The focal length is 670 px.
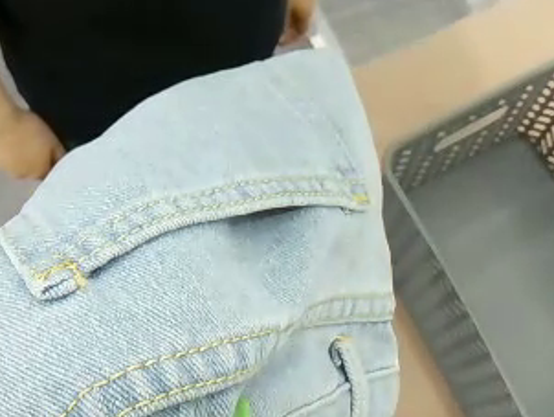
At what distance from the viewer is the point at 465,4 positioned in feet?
5.41

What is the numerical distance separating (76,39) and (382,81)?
0.980 feet

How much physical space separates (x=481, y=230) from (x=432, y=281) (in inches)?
5.38

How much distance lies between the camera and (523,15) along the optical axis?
2.273 ft

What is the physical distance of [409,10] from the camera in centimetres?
164.0

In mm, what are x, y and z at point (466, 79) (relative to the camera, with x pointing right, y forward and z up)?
(197, 656, 128)

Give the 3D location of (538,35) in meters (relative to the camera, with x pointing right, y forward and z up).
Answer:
(0.296, 0.687, 0.186)

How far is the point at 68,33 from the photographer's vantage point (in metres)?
0.52

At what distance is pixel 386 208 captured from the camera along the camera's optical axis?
504mm

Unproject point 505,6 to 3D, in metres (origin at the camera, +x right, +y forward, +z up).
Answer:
(0.262, 0.694, 0.220)

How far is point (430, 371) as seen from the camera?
554 millimetres

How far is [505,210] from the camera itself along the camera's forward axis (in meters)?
0.61

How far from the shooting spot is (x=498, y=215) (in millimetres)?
607

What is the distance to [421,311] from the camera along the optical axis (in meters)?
0.54

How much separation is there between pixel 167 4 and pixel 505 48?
36.7cm
